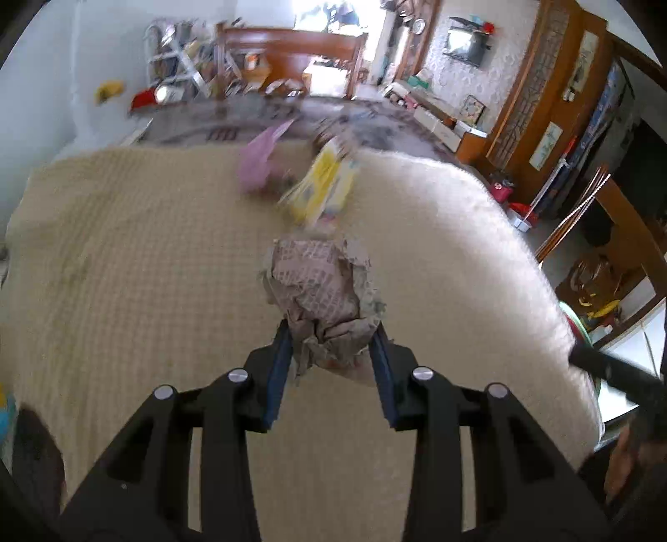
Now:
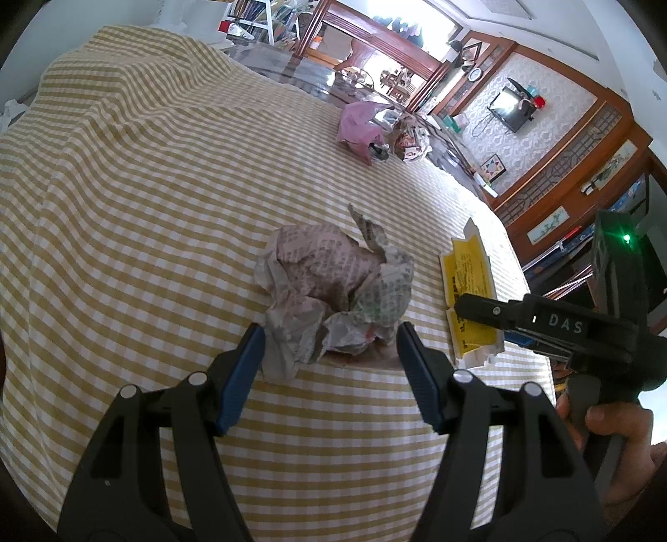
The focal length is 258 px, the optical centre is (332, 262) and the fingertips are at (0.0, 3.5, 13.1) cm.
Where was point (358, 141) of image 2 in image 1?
[255, 186]
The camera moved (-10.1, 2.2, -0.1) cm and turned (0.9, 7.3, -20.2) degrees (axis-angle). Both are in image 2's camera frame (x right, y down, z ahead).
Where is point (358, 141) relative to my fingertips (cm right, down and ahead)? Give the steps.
Same point in image 1: (255, 186)
Lens distortion: small
Corrected for the turn = (255, 186) rotated by (-0.9, -7.3, 20.2) degrees = (251, 159)
Parallax in x = 251 − 358 = -107 px
Pixels from centre = 251 − 332 = -81 px
Depth = (focal length × move right − pixels from centre × move ahead) ÷ parallax = (258 × (-10.1) − (-81) × (-0.1)) ÷ (-107) = (-2605.8 − 8.1) ÷ (-107) = -2613.9 ÷ (-107) = 24.4 cm
Right of the camera ≈ 2.7 cm
Down from the camera ≈ -12.4 cm
From the fingertips = (right, down, depth) − fingertips = (2.7, -12.4, 24.4) − (0.0, 3.5, 13.1) = (2.7, -15.9, 11.3) cm
If I closed now, would that point be between the fingertips? no
